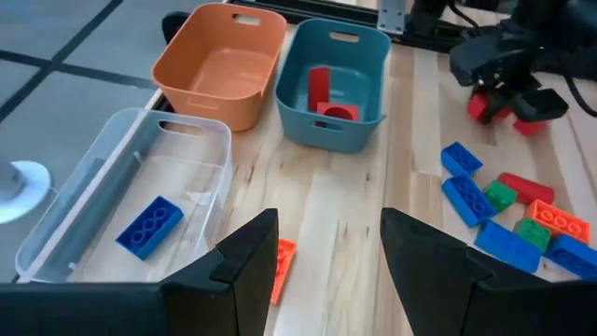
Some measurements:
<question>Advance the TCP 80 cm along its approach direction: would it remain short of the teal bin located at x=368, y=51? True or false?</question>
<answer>false</answer>
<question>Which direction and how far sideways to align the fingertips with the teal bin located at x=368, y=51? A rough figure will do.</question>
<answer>right: 10 cm</answer>
